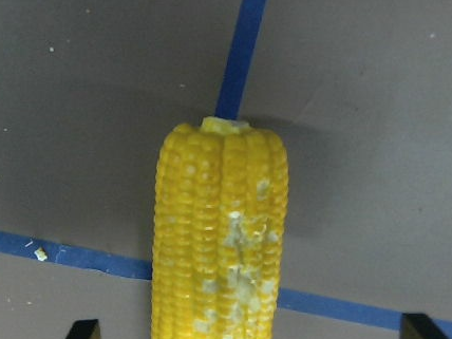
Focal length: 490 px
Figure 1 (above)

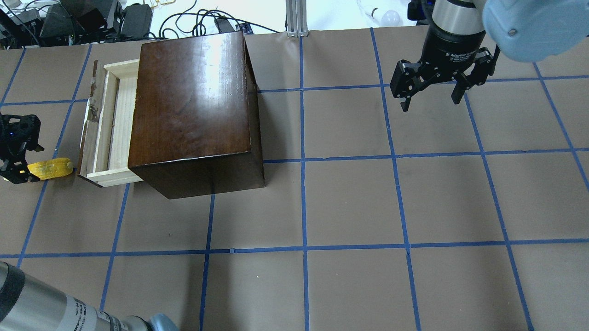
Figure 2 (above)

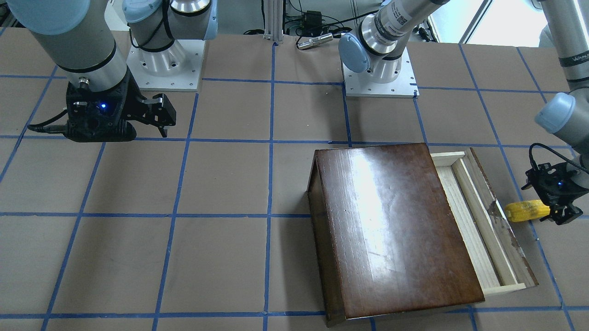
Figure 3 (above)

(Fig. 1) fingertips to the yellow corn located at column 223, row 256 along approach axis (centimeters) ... 1.8
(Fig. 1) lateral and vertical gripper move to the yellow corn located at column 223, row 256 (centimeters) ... left 0.7; up 1.8
